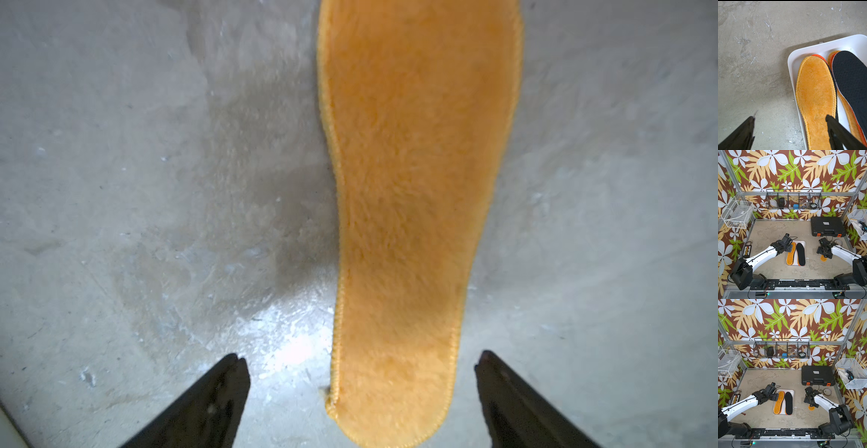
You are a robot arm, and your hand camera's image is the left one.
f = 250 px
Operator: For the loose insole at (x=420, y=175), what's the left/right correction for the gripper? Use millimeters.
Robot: right by 26 mm
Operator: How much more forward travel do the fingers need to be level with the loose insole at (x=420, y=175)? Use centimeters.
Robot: about 4.4 cm
